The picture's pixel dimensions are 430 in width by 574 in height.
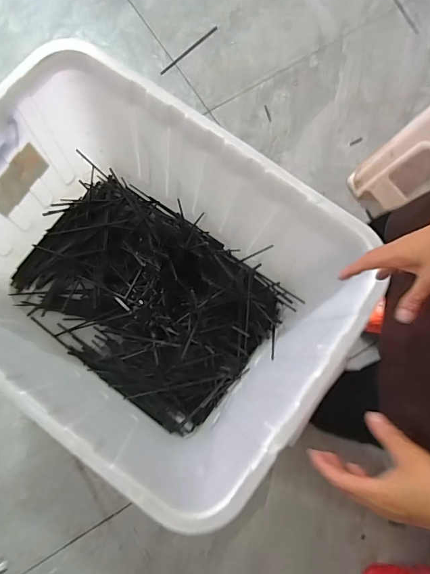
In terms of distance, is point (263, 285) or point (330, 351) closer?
point (330, 351)

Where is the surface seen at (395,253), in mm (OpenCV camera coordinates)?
(186, -36, 429)

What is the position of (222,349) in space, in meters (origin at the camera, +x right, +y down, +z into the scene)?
(0.011, 0.145, 0.900)

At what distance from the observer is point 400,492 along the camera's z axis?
370mm

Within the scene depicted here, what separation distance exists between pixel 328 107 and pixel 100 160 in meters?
0.669

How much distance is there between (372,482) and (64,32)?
4.272 feet

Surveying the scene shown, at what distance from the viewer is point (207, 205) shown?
822mm

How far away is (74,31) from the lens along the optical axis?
106.5 cm

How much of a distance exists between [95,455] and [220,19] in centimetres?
125.5

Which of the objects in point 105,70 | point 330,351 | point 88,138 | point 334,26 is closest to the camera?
point 330,351

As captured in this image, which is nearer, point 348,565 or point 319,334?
point 319,334

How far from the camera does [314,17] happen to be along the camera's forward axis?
3.938 feet

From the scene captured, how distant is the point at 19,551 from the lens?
823 mm

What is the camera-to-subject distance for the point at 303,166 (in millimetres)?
1096

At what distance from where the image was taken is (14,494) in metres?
0.846

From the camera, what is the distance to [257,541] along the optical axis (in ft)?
2.956

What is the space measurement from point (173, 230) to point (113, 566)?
794 millimetres

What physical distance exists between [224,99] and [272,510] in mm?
1112

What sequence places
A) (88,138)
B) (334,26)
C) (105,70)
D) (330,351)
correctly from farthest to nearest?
(334,26) → (88,138) → (105,70) → (330,351)

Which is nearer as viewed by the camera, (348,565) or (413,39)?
(348,565)

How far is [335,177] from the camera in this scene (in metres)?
1.114

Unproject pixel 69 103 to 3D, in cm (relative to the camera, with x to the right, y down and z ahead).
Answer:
(-31.4, -39.4, 77.2)

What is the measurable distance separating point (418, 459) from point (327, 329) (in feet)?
0.909
